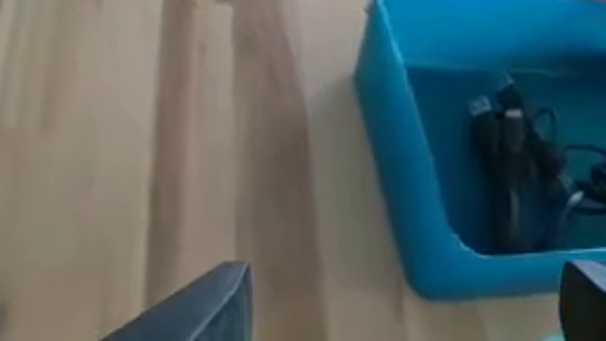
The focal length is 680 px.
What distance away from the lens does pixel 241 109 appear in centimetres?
40.3

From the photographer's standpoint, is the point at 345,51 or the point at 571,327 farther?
the point at 345,51

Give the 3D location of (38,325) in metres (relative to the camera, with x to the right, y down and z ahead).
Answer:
(-0.116, 0.068, 0.307)

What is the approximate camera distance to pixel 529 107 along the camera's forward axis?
1.516 ft

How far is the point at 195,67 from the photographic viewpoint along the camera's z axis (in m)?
0.411

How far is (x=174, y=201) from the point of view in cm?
35.8

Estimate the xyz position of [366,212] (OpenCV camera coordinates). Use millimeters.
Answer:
(37, 24, 384)

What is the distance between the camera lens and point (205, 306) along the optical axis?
3.40 inches

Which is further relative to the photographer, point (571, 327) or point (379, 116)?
point (379, 116)

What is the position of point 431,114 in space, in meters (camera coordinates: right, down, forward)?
(0.085, -0.037, 0.438)

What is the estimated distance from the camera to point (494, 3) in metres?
0.427

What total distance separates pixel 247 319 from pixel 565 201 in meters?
0.340

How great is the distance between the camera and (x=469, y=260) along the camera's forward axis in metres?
0.308

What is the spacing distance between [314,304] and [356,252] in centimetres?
4.0

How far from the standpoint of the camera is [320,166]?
1.293 ft

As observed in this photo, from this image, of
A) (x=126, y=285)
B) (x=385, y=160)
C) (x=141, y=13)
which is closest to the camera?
(x=126, y=285)

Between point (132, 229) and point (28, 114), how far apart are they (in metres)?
0.086

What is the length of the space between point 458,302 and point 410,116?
0.107 m

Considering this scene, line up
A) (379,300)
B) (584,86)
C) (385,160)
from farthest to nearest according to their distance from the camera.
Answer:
1. (584,86)
2. (385,160)
3. (379,300)

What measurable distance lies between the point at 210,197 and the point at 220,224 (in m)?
0.017

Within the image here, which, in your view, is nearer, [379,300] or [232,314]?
[232,314]

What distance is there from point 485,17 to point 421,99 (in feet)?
0.223

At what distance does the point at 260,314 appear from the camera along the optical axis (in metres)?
0.335
